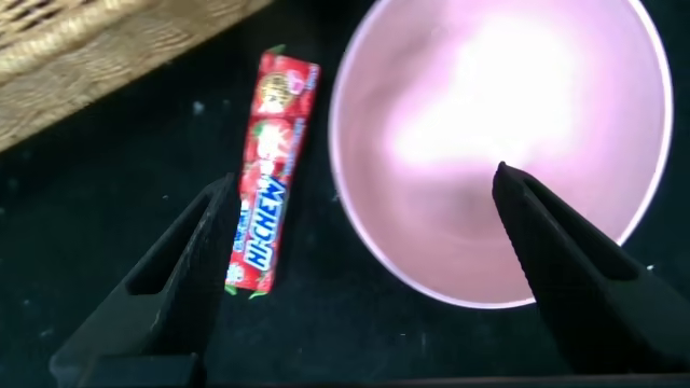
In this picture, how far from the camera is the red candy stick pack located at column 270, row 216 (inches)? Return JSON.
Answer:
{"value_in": 7.1}
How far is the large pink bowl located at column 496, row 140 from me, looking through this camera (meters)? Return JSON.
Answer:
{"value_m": 0.199}
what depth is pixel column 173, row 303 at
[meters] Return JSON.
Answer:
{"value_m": 0.071}
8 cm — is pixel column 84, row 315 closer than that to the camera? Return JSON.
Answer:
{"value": false}
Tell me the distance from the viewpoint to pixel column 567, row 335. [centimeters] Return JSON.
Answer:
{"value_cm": 8.1}
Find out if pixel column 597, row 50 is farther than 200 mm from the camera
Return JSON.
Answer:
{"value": false}
